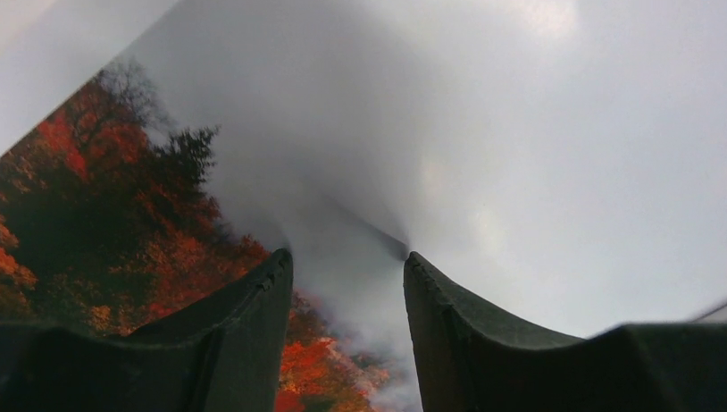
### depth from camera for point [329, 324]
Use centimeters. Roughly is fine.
17

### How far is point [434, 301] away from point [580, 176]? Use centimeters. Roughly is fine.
8

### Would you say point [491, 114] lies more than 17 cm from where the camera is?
no

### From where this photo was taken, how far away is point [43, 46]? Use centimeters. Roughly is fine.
10

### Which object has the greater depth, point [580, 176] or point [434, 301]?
point [580, 176]

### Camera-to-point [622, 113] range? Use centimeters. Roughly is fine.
13

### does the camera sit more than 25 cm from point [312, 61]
no

